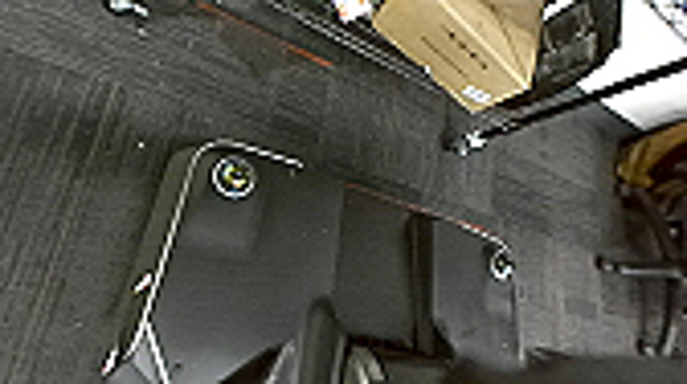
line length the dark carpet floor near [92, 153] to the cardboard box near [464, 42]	69.3 cm.
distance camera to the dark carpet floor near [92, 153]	63.4 cm.
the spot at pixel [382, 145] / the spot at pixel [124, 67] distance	58.7 cm.
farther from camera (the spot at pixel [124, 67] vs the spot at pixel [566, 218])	The spot at pixel [566, 218].
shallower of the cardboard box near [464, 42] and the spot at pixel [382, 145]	The cardboard box near [464, 42].
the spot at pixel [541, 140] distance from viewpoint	126.7 cm.
